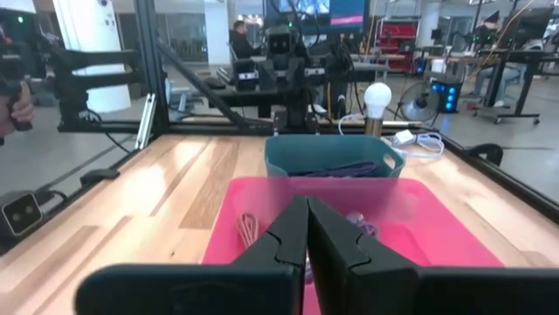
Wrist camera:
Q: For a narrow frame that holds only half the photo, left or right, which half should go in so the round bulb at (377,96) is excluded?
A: left
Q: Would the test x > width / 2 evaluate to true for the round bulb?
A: yes
